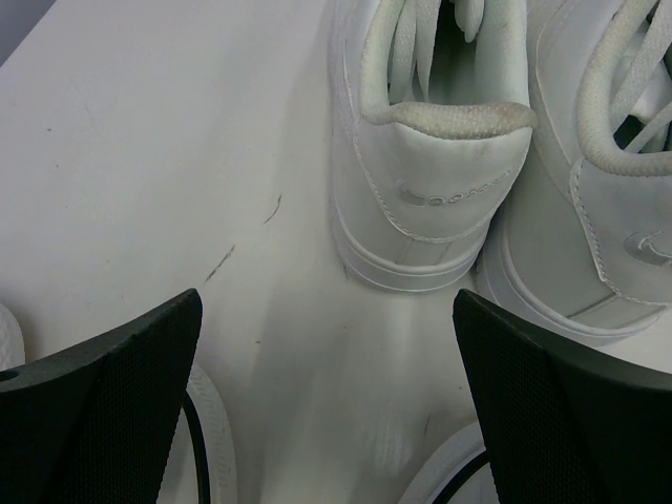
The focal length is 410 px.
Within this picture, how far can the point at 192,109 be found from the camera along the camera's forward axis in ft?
0.852

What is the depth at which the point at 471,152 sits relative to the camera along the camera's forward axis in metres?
0.113

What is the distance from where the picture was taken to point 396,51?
0.164 meters

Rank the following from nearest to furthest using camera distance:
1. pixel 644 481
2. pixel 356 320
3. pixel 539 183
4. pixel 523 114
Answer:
pixel 644 481 < pixel 523 114 < pixel 539 183 < pixel 356 320

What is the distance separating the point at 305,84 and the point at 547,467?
0.249m

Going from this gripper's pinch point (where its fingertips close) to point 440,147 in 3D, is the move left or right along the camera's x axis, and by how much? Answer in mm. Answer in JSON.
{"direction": "right", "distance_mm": 32}

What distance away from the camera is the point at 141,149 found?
24.6 centimetres

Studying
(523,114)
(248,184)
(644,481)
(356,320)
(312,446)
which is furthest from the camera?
(248,184)

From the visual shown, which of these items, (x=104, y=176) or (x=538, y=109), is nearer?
(x=538, y=109)

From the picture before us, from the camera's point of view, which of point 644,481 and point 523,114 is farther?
point 523,114

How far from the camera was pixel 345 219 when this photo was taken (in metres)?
0.181

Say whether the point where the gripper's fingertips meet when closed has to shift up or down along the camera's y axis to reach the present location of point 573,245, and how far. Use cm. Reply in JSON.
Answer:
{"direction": "up", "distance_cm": 2.1}

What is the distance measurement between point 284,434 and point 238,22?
27.7 cm

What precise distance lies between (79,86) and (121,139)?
0.059 meters

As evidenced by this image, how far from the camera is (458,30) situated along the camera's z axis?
0.561 feet

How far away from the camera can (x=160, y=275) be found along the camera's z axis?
211 millimetres

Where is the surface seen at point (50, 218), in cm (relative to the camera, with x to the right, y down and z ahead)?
(-15.8, -2.0, 22.6)

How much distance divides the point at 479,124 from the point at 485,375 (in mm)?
72

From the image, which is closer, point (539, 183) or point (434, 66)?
point (539, 183)

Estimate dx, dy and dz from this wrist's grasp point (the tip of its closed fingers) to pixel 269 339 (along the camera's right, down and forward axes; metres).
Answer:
(-0.029, 0.022, 0.047)

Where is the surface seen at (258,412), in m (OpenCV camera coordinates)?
(-0.035, 0.070, 0.182)

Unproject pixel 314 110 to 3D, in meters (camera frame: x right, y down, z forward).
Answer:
(-0.014, -0.090, 0.259)

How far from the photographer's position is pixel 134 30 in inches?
11.52

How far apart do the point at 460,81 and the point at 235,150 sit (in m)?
0.133

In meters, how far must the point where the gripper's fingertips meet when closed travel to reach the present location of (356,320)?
0.054

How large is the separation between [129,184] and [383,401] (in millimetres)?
183

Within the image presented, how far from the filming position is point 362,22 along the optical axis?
0.524ft
